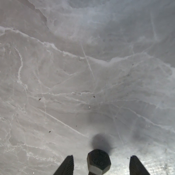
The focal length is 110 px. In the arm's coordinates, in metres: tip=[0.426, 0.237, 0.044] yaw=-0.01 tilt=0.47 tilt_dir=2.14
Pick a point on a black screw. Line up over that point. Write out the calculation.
Black screw: pixel (98, 165)
Where the gripper would land: (107, 145)
Gap right in the picture ~ -0.004 m
Gap up in the picture ~ -0.009 m
Picture right, in the arm's axes = (cos(yaw), sin(yaw)) = (cos(-0.01), sin(-0.01)) = (1.000, -0.010)
Picture up, in the arm's axes = (-sin(yaw), cos(yaw)) = (0.010, 1.000)
Move = gap right * picture right + gap up * picture up = -0.004 * (1.000, -0.010) + (-0.009) * (0.010, 1.000) = (-0.004, -0.009) m
Goal = tip + move = (0.426, 0.237) + (-0.004, -0.009) = (0.422, 0.228) m
Length of the move = sqrt((-0.004)**2 + (-0.009)**2) = 0.010 m
Lined up to begin with (within 0.02 m)? 0.010 < 0.02, so yes
